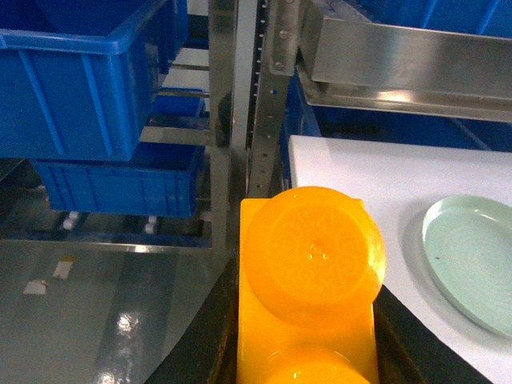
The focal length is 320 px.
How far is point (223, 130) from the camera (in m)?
0.594
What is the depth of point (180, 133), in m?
0.595
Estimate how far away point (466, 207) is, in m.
0.421
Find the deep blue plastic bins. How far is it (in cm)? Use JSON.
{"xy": [75, 87], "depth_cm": 38.9}
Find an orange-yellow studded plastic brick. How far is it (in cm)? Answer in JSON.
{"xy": [308, 280], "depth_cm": 6.4}
